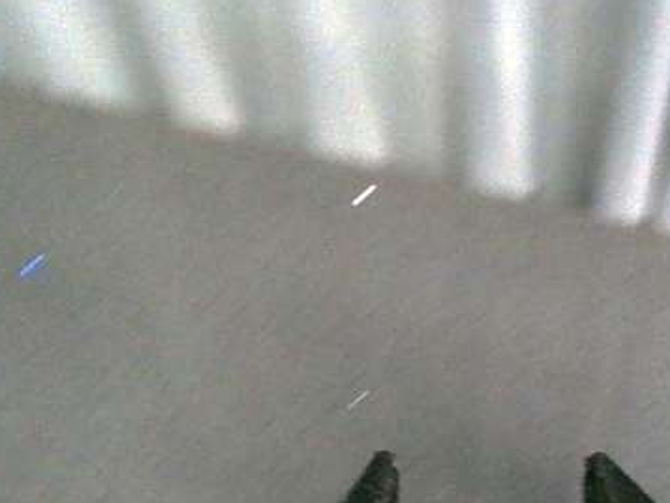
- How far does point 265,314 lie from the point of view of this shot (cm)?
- 49.4 centimeters
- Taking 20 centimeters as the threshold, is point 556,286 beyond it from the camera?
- yes
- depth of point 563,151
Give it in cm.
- 49.2 centimeters
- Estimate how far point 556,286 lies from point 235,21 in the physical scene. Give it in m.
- 0.298 meters
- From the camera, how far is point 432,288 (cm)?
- 49.4 centimeters
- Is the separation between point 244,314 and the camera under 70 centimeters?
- yes
